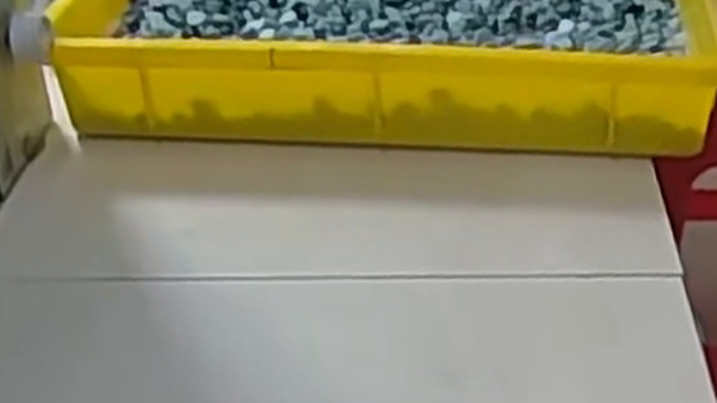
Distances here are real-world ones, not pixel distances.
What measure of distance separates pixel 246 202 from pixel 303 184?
3.4cm

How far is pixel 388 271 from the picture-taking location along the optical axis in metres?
0.530

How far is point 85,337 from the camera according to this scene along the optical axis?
516mm

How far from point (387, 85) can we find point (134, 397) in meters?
0.208

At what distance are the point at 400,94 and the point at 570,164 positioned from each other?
98 mm

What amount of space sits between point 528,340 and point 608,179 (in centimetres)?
13.7

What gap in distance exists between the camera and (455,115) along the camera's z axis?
60.6 centimetres

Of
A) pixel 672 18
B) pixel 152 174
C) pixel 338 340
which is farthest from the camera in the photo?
pixel 672 18

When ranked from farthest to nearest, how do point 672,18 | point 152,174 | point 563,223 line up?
point 672,18 > point 152,174 > point 563,223

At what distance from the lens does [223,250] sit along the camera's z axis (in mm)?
548

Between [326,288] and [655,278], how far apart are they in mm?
151

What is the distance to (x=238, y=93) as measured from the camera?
0.612m

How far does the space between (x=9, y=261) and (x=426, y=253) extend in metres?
0.193

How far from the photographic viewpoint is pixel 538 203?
571 mm

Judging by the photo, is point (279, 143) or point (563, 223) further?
point (279, 143)

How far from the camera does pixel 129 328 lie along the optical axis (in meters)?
0.516

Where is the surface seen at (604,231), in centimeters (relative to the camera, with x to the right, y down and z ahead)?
(11.9, 1.4, 55.0)

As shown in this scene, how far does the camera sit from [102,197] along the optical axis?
0.603m

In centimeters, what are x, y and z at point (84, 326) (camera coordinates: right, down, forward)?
(-12.0, 5.5, 52.1)

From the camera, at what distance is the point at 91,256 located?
0.552 meters

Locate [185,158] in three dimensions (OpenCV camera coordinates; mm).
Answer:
(-92, -24, 629)

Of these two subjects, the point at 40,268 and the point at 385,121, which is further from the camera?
the point at 385,121

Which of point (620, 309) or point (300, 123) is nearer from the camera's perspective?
point (620, 309)
